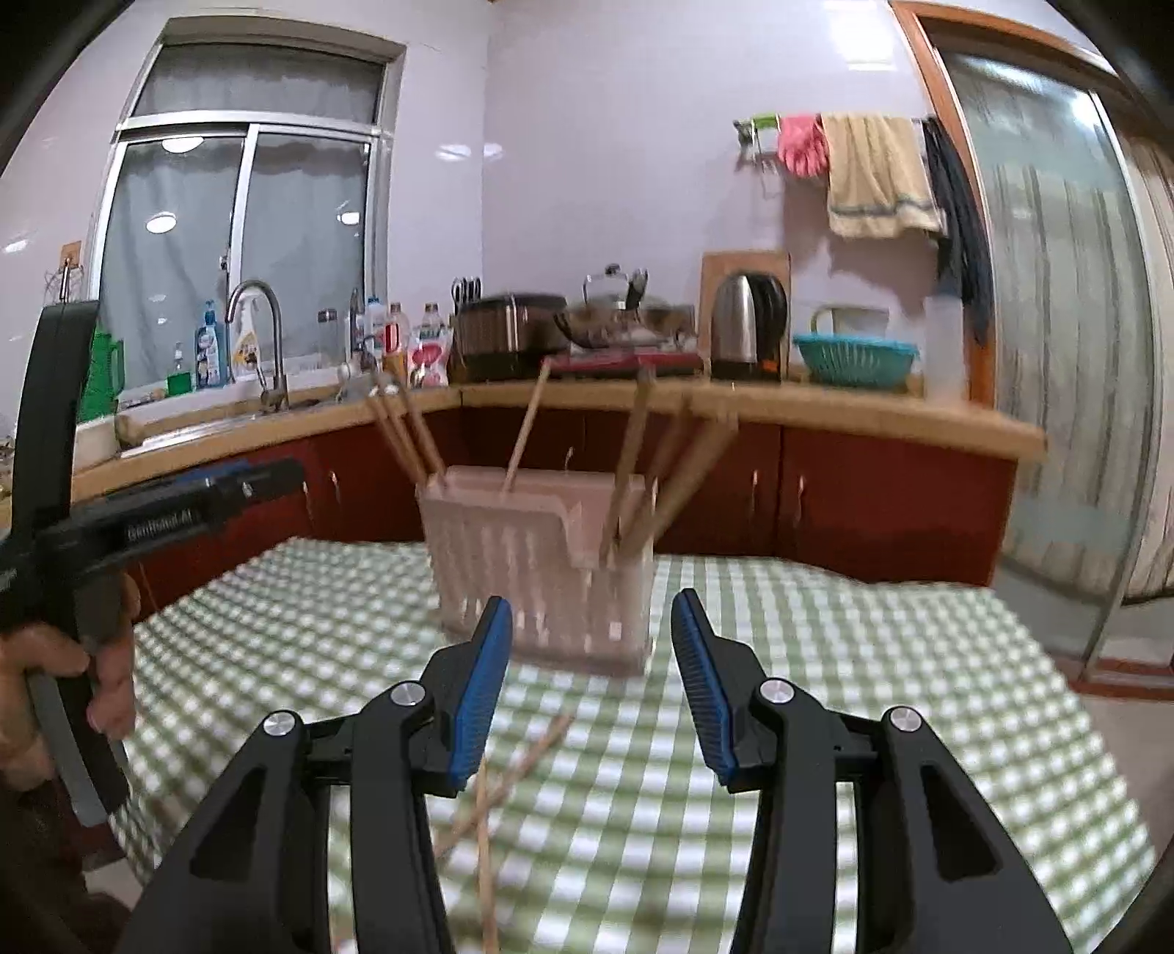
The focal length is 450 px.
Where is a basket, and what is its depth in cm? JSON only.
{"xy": [527, 544], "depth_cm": 31.4}
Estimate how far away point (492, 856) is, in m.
0.181
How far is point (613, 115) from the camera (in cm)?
112.3
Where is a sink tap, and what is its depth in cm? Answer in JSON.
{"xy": [279, 395], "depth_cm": 100.5}
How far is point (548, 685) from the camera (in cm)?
33.1
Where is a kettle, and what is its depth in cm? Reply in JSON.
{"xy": [748, 329], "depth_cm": 79.7}
